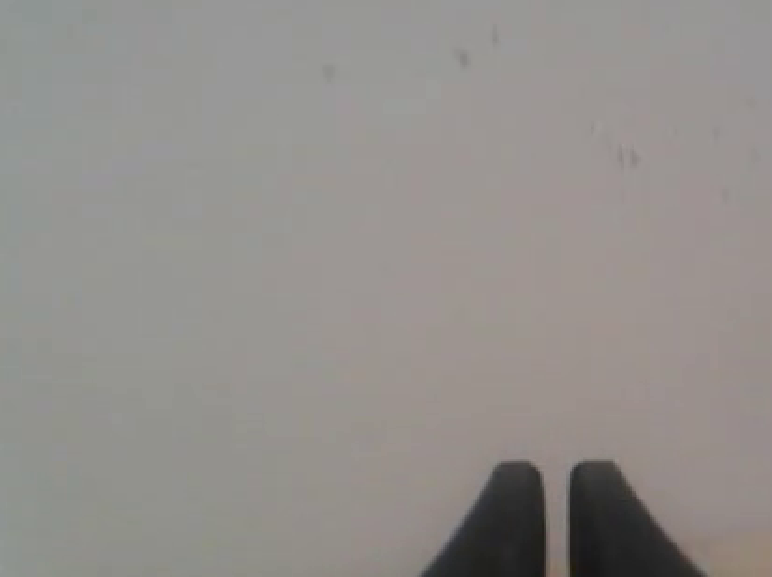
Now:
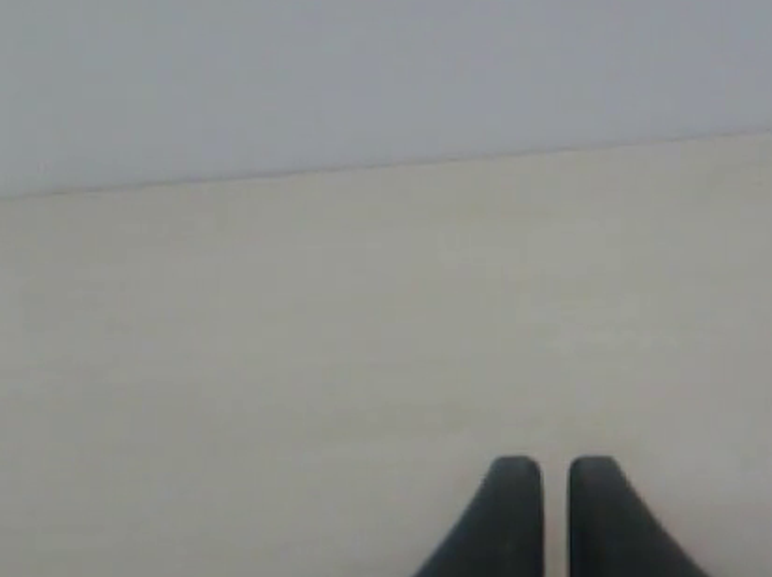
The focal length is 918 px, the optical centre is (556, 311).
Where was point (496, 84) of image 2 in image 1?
hidden
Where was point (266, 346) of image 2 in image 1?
out of view
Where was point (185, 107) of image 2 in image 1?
[224, 569]
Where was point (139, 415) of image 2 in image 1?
out of view
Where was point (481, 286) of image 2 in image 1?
out of view
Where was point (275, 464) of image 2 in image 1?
out of view
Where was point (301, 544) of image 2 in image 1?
out of view
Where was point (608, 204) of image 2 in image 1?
out of view
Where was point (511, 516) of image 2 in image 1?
on the gripper
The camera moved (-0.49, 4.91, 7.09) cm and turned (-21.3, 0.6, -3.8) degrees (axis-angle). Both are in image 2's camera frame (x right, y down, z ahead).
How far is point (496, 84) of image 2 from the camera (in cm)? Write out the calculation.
Match in image 1: hidden, so can't triangulate
Depth by eye ≈ 59.7 cm
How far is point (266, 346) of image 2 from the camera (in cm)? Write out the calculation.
Match in image 1: out of view, so can't triangulate
Depth by eye ≈ 47.8 cm
